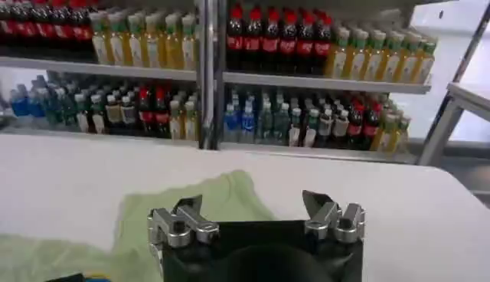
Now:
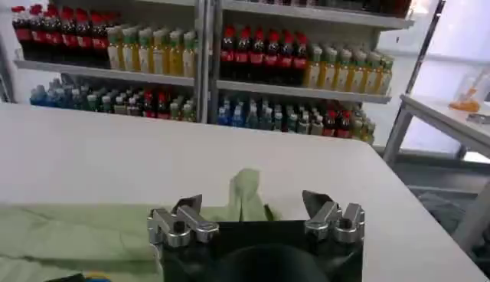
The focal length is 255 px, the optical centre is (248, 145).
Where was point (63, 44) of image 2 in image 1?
[39, 35]
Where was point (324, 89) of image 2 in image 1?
[350, 79]
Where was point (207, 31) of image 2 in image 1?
[209, 14]
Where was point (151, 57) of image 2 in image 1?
[144, 48]
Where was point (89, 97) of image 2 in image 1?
[76, 97]
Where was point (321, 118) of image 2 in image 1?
[346, 113]
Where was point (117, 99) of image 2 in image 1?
[109, 98]
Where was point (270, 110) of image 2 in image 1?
[286, 106]
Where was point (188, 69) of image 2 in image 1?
[189, 60]
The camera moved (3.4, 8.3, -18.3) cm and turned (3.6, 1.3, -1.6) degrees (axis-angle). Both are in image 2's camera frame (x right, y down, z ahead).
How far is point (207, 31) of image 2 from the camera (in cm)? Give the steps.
In image 1: (209, 14)
Lens distortion: small
Corrected for the turn = (209, 14) rotated by (-3.6, -1.3, 1.6) degrees = (208, 32)
Shift in x = 208 − 207 = 1 px, too small to triangulate
Estimated depth ≈ 107.8 cm
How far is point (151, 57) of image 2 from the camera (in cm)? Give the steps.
In image 1: (144, 48)
Lens distortion: small
Corrected for the turn = (144, 48) rotated by (-3.6, -1.3, 1.6) degrees = (142, 62)
Shift in x = 142 − 151 = -9 px, too small to triangulate
Estimated depth ≈ 124.4 cm
